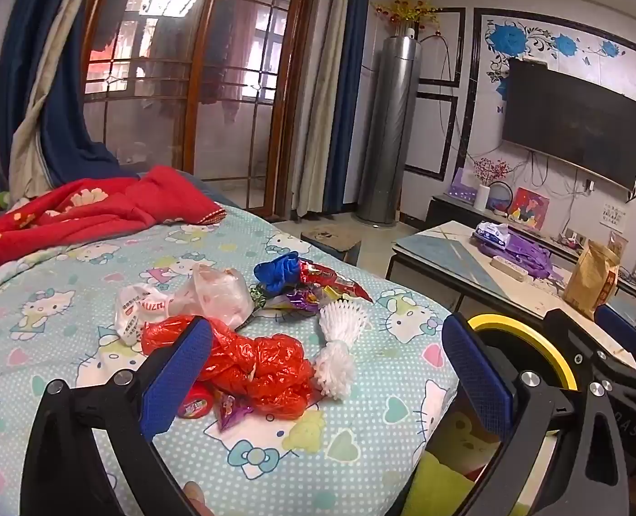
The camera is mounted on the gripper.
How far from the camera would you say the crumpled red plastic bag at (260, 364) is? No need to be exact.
0.2 meters
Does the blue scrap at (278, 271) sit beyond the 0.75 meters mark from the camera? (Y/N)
N
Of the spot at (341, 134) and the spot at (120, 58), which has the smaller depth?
The spot at (120, 58)
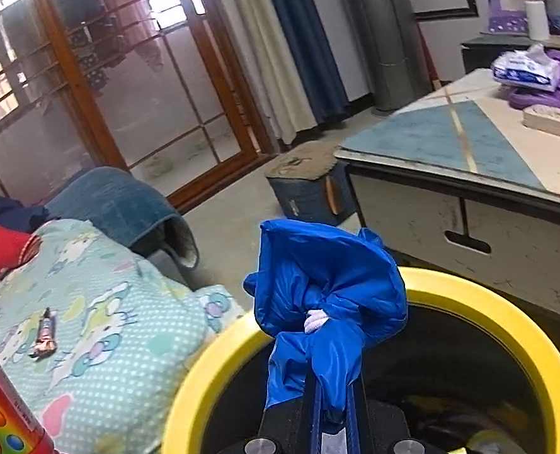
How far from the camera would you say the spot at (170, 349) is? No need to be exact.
0.3 meters
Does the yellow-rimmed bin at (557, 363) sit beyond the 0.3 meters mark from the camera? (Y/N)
N
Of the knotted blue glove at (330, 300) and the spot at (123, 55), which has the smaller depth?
The knotted blue glove at (330, 300)
